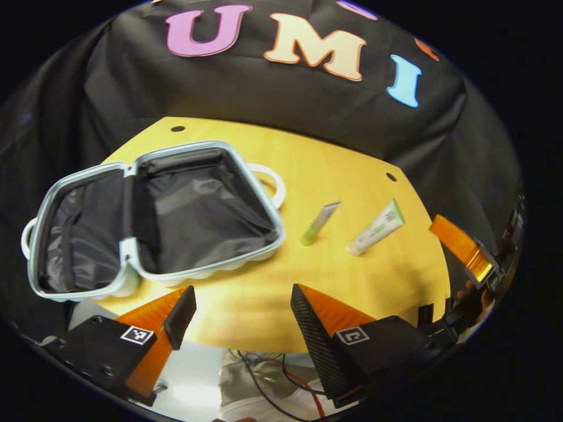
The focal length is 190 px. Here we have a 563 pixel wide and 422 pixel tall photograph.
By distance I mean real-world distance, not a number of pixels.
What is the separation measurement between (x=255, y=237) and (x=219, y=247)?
2.55 inches

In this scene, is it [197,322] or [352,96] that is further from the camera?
[352,96]

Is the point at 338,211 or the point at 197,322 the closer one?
the point at 197,322

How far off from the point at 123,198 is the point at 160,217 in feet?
0.275

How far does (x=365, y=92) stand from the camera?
49.0 centimetres

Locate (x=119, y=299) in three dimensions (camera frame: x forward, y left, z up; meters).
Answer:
(0.183, 0.249, -0.166)

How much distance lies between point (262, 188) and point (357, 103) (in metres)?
0.548

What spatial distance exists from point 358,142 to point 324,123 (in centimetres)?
16.9

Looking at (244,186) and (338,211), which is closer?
(244,186)

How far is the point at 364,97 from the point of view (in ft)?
1.657

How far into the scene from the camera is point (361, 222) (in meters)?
0.434

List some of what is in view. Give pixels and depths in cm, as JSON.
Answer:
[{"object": "pale wooden desk", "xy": [338, 170], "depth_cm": 56.5}, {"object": "small light-blue hard-shell suitcase", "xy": [151, 217], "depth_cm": 27.2}, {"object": "slimmer green tube", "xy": [319, 223], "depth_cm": 30.7}]

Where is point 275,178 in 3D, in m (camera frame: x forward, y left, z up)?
(0.376, 0.011, 0.075)

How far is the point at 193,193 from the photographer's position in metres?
0.350

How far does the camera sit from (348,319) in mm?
85

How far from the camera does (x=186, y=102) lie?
0.539 meters

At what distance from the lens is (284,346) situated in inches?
8.76

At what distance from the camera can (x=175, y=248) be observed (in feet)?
0.880
